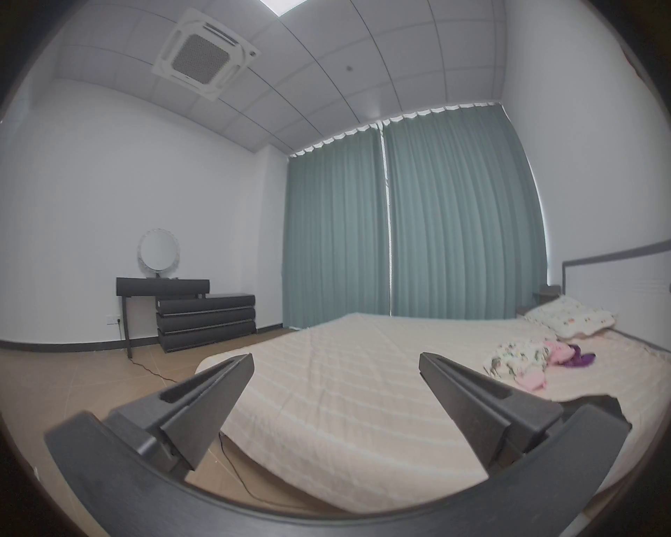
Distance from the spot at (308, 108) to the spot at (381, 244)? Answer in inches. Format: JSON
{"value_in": 77.5}
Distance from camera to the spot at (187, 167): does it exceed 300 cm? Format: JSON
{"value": false}
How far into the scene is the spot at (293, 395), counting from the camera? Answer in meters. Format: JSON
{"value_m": 0.467}
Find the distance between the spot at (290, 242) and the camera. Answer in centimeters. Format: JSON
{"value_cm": 267.2}
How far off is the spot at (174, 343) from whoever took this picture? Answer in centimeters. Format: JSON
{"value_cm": 139.9}
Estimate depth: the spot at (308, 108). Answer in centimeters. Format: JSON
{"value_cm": 182.9}
